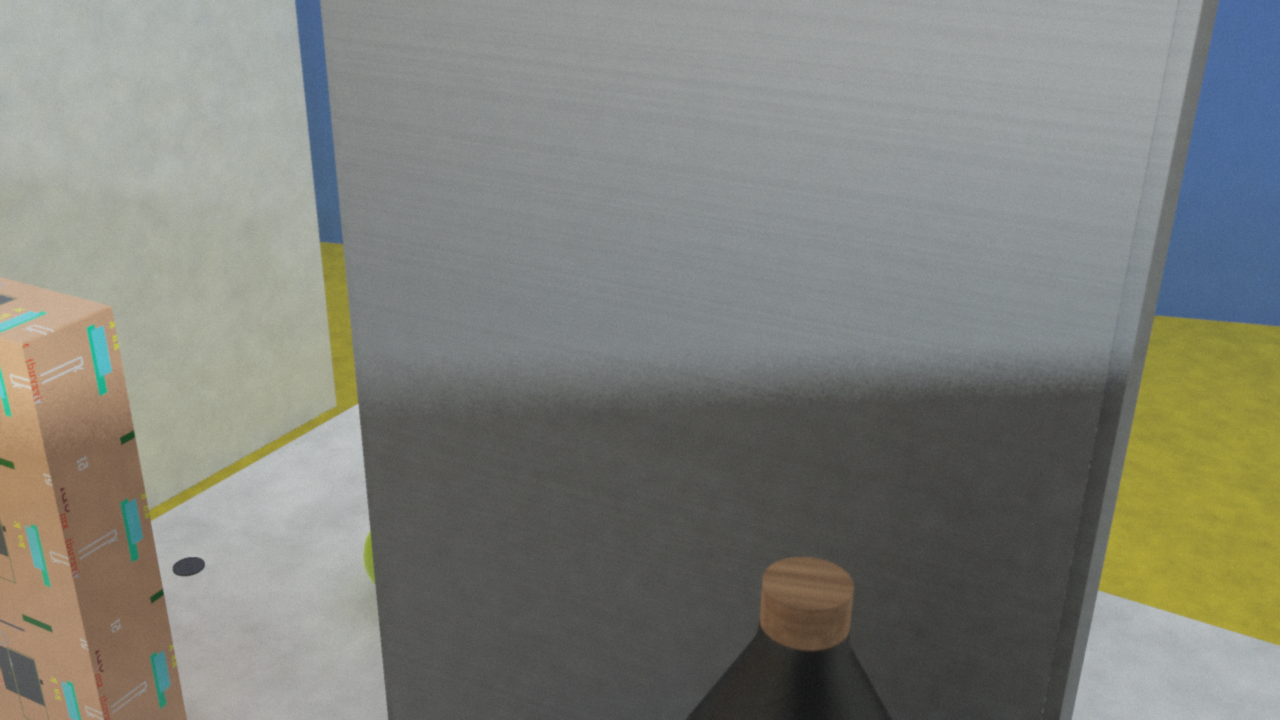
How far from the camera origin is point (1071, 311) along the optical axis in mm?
438

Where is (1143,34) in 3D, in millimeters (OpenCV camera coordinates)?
(159, -103, 395)

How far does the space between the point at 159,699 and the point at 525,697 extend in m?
0.226

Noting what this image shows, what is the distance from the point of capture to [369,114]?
1.768 ft

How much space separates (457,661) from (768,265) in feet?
0.960

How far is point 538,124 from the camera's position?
50.4 centimetres

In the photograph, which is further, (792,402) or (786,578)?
(792,402)

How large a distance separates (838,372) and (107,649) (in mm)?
428

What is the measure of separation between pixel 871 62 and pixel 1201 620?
226.7 centimetres

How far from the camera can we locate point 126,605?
67.1 centimetres

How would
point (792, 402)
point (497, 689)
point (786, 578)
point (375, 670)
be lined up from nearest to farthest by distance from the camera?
point (786, 578)
point (792, 402)
point (497, 689)
point (375, 670)

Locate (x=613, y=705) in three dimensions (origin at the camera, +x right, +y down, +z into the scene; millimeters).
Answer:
(-13, 169, 612)

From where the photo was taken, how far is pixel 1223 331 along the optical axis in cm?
362.6

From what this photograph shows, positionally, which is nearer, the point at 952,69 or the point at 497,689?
the point at 952,69

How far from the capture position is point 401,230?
0.556m

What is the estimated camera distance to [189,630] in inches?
34.70

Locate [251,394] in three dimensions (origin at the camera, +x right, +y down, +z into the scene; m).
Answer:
(-0.890, 0.079, 2.868)

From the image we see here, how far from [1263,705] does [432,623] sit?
555 mm

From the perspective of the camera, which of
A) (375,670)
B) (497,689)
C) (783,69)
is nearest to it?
(783,69)

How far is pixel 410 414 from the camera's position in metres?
0.596

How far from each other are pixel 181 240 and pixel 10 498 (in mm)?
2084

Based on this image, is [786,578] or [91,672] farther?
[91,672]

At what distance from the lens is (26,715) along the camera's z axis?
0.711 m
